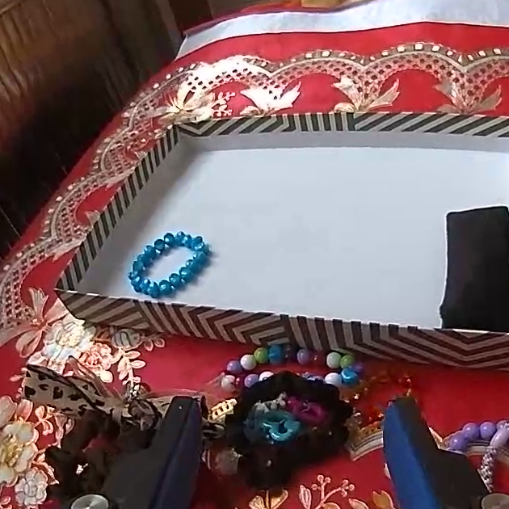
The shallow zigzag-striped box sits 25.7 centimetres from the camera.
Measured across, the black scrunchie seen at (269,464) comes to 6.2 centimetres.
